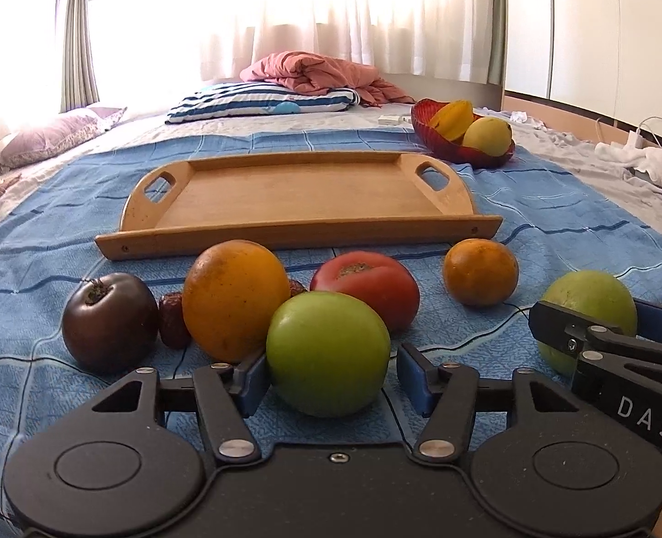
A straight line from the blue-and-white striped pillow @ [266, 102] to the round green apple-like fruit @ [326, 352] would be 114.3 cm long.
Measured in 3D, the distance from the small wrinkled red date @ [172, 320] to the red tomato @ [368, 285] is 11.3 cm.
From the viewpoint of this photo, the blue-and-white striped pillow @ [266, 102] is 107.5 cm away.
